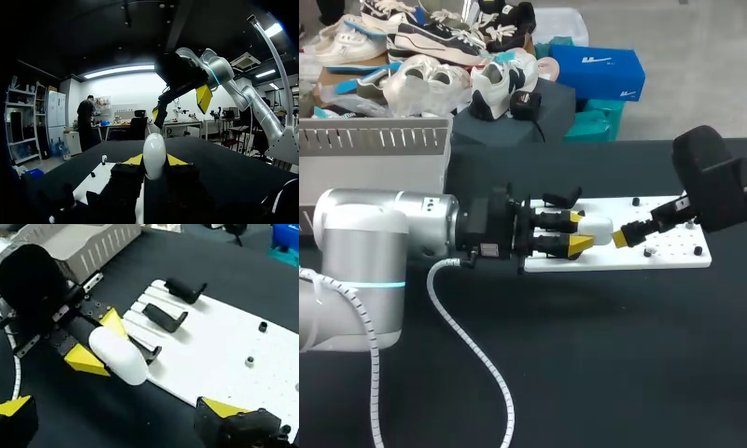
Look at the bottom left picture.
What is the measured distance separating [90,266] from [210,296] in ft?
0.810

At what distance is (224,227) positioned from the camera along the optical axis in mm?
691

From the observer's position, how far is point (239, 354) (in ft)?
0.890

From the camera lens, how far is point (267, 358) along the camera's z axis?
0.259 m

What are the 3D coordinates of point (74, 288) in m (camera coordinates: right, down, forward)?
(-0.080, -0.051, 0.219)

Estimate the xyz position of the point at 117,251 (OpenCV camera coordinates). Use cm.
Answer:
(-7.1, -19.3, 46.5)

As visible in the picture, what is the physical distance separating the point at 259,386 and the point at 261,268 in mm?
238

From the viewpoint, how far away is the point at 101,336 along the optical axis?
0.164m

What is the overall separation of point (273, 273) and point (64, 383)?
0.413 meters

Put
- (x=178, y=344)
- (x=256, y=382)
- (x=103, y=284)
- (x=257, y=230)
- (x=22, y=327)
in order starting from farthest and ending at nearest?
(x=257, y=230) > (x=103, y=284) > (x=178, y=344) > (x=256, y=382) > (x=22, y=327)

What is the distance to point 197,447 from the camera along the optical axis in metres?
0.224

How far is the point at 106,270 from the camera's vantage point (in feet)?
1.437

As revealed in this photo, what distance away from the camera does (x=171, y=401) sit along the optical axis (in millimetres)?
263

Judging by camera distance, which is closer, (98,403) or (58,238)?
(98,403)

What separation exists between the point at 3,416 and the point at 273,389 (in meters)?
0.273

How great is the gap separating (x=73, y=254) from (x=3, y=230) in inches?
39.21

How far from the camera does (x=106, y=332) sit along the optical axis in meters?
0.167

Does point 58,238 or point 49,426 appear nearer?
point 49,426

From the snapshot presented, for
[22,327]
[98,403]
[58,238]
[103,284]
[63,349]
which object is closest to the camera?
[63,349]

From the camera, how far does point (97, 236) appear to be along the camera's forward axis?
1.282 feet

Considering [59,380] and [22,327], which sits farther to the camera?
[59,380]

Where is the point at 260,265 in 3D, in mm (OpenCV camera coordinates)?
(221, -130, 371)

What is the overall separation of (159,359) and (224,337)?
0.310 ft
